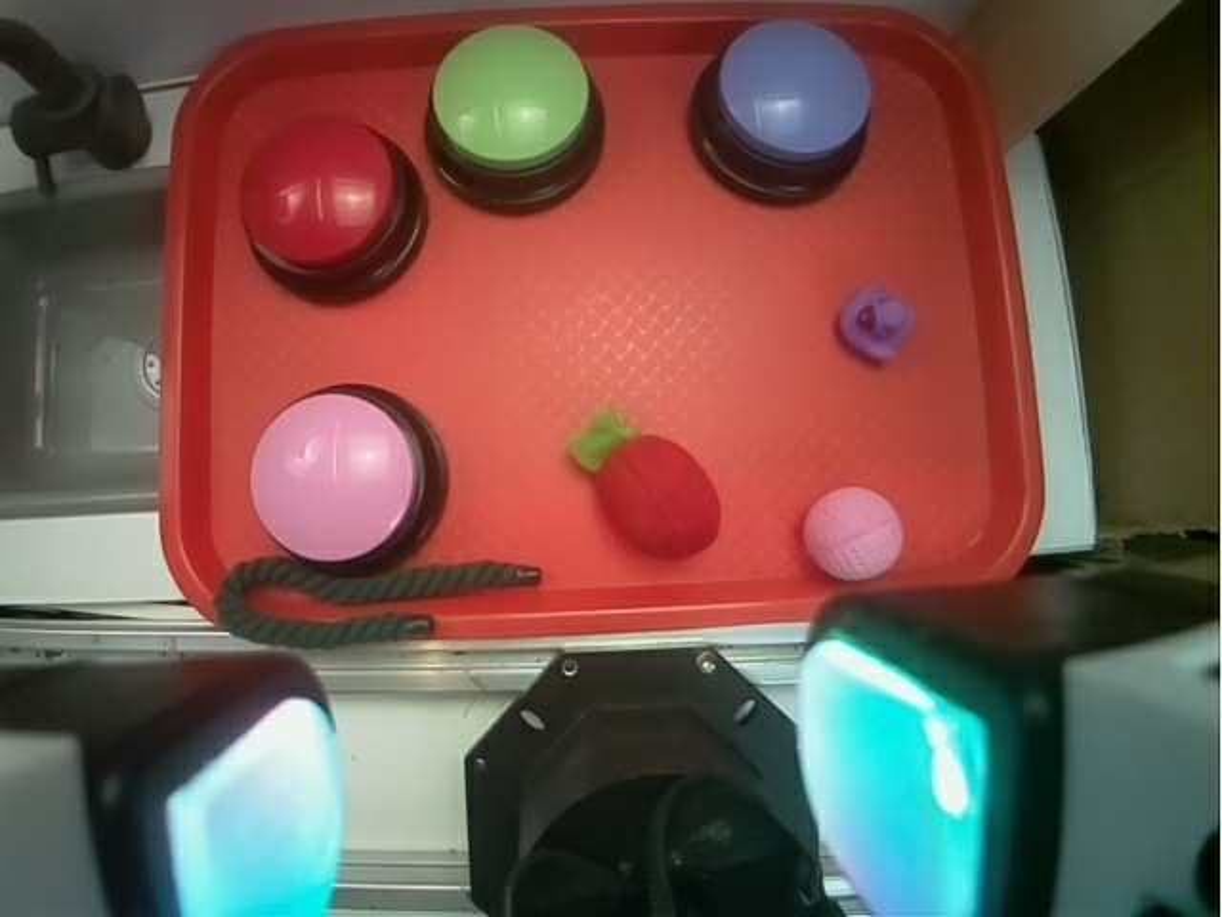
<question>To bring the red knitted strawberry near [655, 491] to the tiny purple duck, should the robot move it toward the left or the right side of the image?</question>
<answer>right</answer>
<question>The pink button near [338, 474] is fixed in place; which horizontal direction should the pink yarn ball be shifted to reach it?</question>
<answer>left</answer>
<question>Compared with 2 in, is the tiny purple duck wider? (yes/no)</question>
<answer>no</answer>
